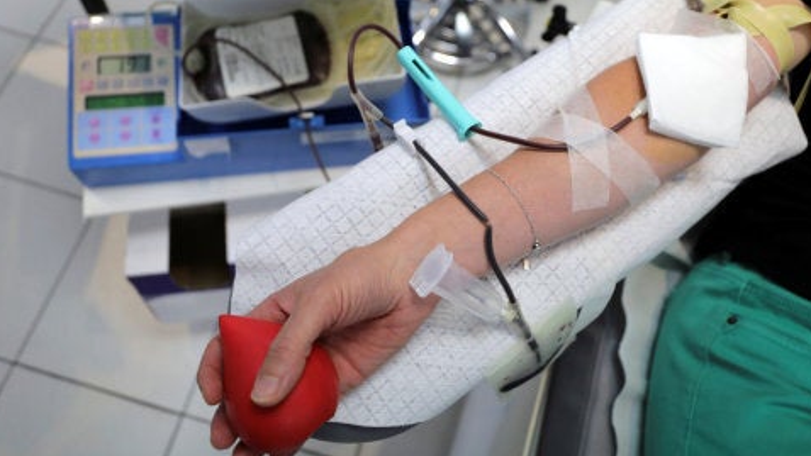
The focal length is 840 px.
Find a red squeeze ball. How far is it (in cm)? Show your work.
Pixel: (287, 411)
Edges: (219, 316), (307, 438)
Size in pixels = √((307 − 219)² + (438 − 316)²) = 150 px
Real size ≈ 9.0 cm
Depth = focal length × real size / size in pixels = 840 × 9.0 / 150 = 50.4 cm
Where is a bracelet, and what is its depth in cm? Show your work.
Pixel: (525, 214)
Edges: (491, 168), (530, 265)
Size in pixels = √((530 − 491)² + (265 − 168)²) = 105 px
Real size ≈ 7.2 cm
Depth = focal length × real size / size in pixels = 840 × 7.2 / 105 = 57.6 cm
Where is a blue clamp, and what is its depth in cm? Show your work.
Pixel: (436, 92)
Edges: (401, 50), (470, 129)
Size in pixels = √((470 − 401)² + (129 − 50)²) = 105 px
Real size ≈ 7.3 cm
Depth = focal length × real size / size in pixels = 840 × 7.3 / 105 = 58.4 cm
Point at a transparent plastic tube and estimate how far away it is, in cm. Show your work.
Pixel: (457, 285)
Edges: (419, 263), (503, 312)
Size in pixels = √((503 − 419)² + (312 − 263)²) = 97 px
Real size ≈ 6.4 cm
Depth = focal length × real size / size in pixels = 840 × 6.4 / 97 = 55.4 cm
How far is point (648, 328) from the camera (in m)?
0.705
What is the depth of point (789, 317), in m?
0.664
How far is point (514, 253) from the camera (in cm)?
57.2
